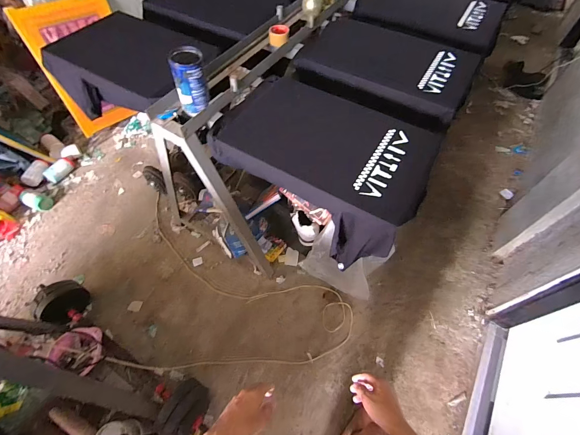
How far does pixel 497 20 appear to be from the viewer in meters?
1.427

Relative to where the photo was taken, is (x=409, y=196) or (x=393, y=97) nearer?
(x=409, y=196)

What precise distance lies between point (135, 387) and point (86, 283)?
804mm

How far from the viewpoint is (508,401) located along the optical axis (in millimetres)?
1240

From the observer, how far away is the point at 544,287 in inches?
48.15

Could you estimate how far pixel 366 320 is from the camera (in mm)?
1604

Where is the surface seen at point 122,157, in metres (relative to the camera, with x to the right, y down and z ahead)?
(-1.304, -0.467, 2.289)

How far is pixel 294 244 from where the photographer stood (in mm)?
1803

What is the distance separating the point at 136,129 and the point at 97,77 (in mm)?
1162

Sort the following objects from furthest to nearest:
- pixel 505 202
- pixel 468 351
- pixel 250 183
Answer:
pixel 505 202, pixel 250 183, pixel 468 351

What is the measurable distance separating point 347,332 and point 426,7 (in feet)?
5.676

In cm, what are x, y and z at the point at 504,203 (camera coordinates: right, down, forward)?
(148.5, -9.6, 204.3)

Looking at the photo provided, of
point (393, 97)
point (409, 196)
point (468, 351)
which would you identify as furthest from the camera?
point (468, 351)

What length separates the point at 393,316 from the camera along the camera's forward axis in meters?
1.624

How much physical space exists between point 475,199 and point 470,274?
2.295 feet

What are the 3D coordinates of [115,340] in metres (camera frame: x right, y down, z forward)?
(-0.953, 0.671, 1.606)

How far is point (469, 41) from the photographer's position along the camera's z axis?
57.96 inches

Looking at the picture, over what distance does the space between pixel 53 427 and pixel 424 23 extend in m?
2.541

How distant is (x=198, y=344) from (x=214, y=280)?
0.354m

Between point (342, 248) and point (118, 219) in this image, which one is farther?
point (118, 219)

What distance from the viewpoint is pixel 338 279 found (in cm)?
129.0

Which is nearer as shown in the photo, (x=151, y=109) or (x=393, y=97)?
(x=151, y=109)

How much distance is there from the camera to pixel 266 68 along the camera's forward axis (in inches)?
46.98
